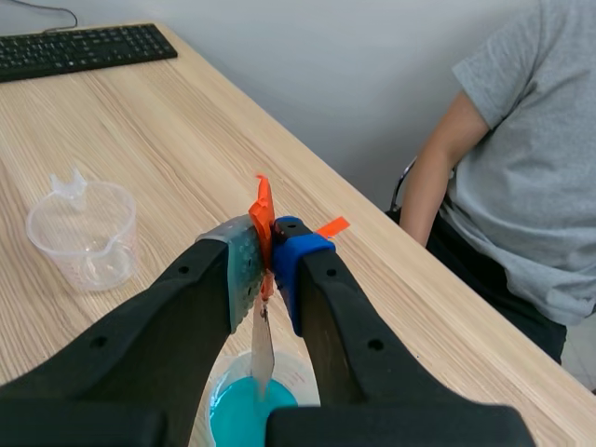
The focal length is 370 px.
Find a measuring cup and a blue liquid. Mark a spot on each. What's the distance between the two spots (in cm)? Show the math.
Measuring cup: at (81, 223), depth ≈ 40.3 cm
Blue liquid: at (238, 414), depth ≈ 31.3 cm
Gap across the image ≈ 25.3 cm
Depth gap = 40.3 - 31.3 = 9.0 cm
Total distance = √(gap across the image² + depth gap²) = √(25.3² + 9.0²) = 26.9 cm
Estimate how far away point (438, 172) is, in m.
0.737
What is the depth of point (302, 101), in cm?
93.9
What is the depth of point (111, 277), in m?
0.367
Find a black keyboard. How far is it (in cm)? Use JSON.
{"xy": [30, 56], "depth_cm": 60.4}
